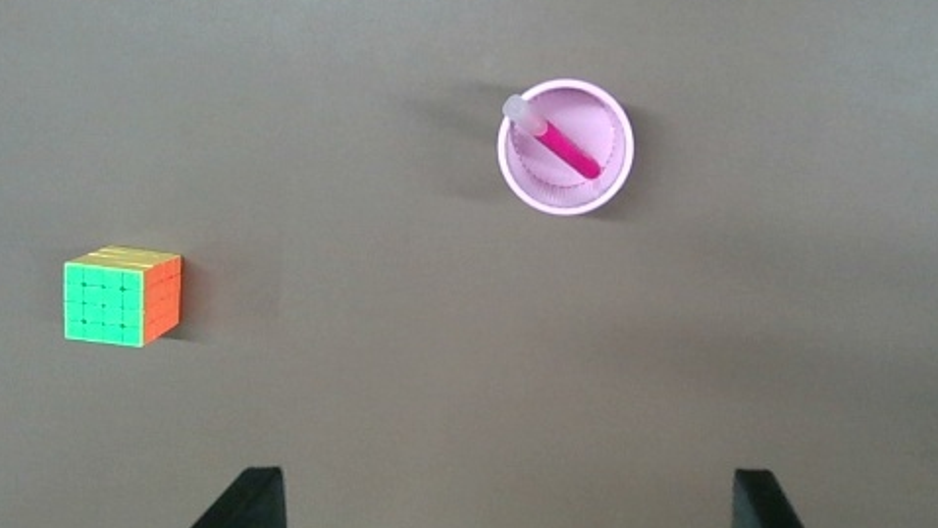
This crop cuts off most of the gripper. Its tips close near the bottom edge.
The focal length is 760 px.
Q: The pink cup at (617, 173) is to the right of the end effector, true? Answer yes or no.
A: yes
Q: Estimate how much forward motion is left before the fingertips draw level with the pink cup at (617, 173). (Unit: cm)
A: 35.5 centimetres
